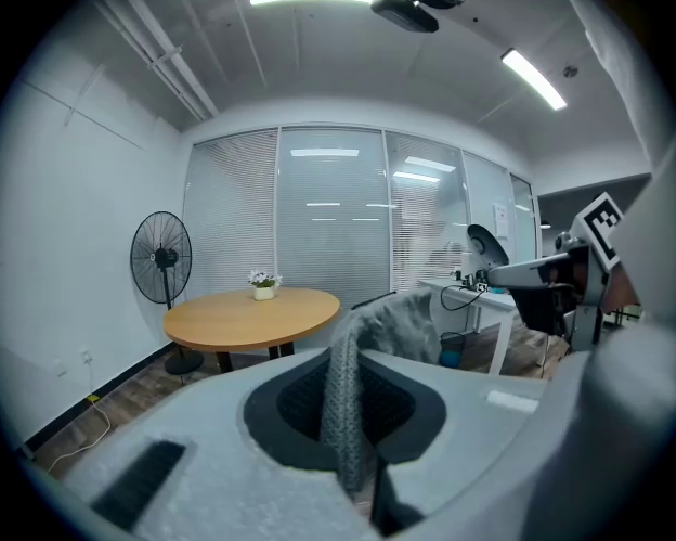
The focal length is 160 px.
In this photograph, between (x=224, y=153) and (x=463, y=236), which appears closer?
(x=224, y=153)

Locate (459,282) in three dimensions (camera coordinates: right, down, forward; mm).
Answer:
(1139, 115, 1318)

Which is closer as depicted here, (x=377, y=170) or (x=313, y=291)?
(x=313, y=291)

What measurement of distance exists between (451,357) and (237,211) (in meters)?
2.416

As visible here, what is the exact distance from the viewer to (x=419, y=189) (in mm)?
1527

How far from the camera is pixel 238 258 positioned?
1405mm

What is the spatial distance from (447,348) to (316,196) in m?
1.864

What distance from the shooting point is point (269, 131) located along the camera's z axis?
131.7 cm

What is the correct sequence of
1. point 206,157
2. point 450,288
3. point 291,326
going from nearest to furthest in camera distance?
point 291,326
point 450,288
point 206,157

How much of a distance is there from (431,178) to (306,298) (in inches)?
71.48

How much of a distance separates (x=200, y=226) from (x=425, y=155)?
254.2cm

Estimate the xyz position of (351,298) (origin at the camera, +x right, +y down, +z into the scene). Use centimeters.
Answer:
(12.9, 27.0, 154.5)

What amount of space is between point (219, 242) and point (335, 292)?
4.040 feet

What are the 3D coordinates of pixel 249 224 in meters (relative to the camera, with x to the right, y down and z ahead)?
(-0.824, -0.424, 1.389)

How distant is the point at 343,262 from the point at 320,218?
46.5cm

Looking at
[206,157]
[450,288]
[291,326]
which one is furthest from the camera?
[206,157]

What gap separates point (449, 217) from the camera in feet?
5.213

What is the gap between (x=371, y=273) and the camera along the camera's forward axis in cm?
154.2

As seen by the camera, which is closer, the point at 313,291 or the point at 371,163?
the point at 313,291

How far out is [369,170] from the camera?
145.3 cm

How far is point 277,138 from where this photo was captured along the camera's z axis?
133.0 centimetres

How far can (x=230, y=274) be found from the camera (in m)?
1.411

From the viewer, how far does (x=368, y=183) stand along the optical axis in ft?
4.801
